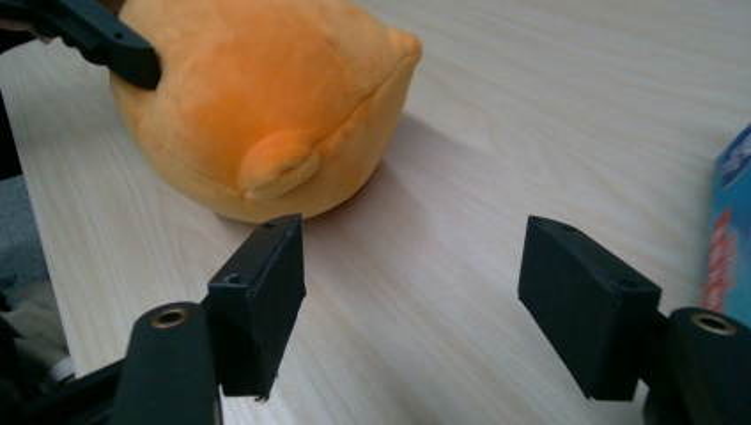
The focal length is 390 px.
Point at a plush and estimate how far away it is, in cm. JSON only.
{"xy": [261, 126], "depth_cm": 14.9}
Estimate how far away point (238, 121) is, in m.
0.149
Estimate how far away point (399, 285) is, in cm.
17.5
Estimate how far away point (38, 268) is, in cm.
112.2
